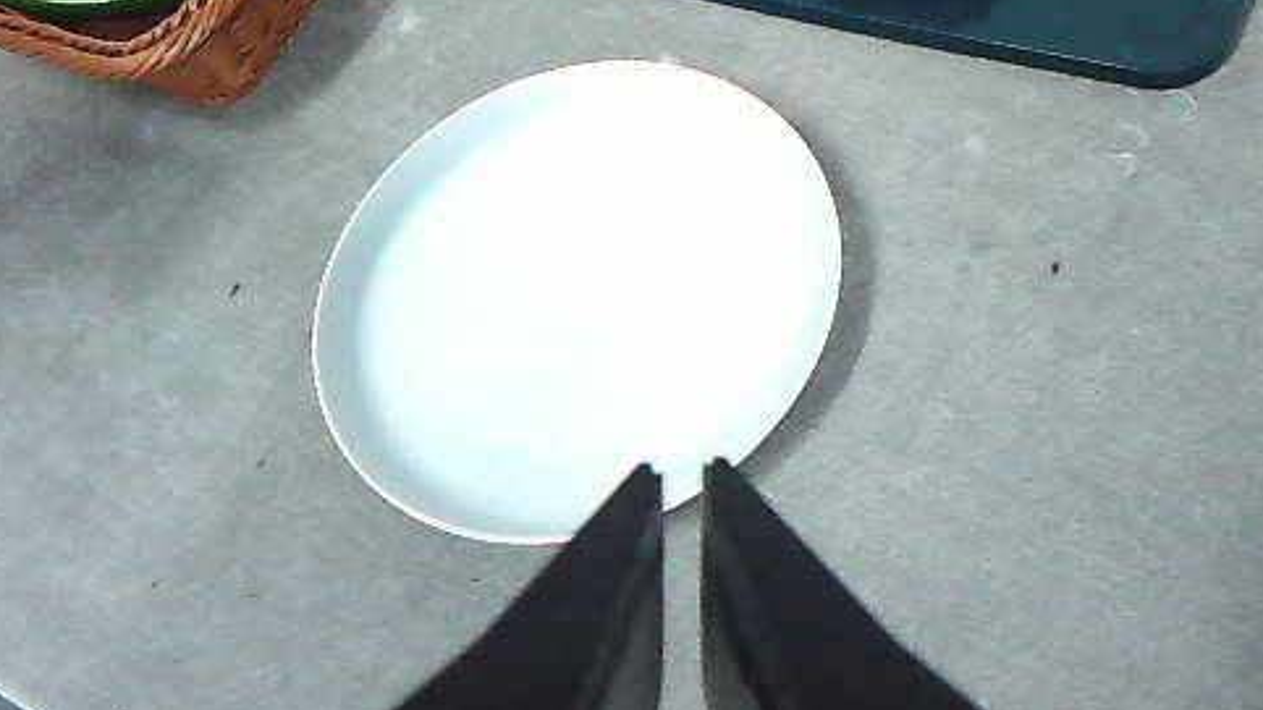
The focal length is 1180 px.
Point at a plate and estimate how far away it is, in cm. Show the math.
Location: (583, 289)
Edges: (316, 378), (837, 220)
Span in pixels = √((837 - 316)² + (378 - 220)²) = 544 px
Actual span ≈ 18.3 cm
Distance from the camera = focal length × actual span / span in pixels = 1180 × 18.3 / 544 = 39.7 cm
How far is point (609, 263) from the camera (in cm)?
41.4
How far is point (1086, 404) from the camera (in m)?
0.353
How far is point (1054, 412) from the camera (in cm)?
35.4
